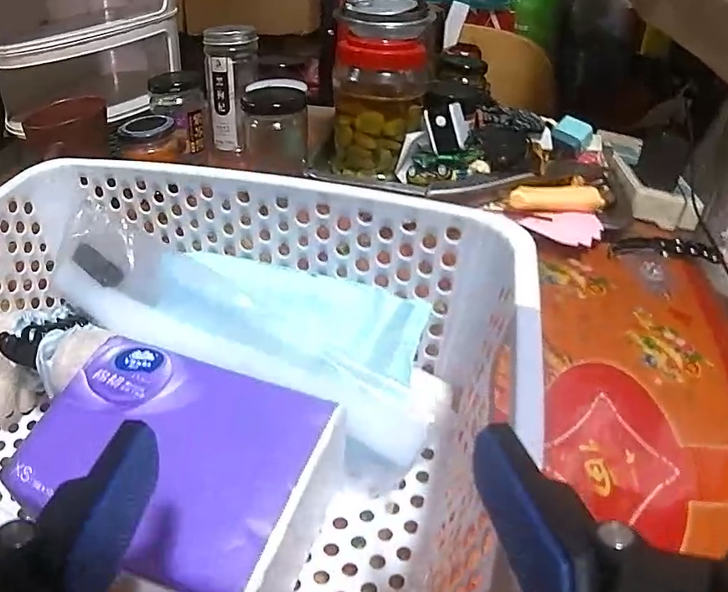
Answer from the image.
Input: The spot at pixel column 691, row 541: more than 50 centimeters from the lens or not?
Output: No
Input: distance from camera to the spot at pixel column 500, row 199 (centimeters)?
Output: The depth is 46.3 centimeters.
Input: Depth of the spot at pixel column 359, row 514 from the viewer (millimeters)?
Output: Roughly 242 millimeters from the viewpoint.
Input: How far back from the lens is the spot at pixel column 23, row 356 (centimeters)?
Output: I'd say 22.6 centimeters.
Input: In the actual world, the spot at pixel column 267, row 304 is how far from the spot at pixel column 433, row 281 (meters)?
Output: Estimated: 0.088 meters.
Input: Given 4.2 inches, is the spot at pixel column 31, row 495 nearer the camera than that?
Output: No
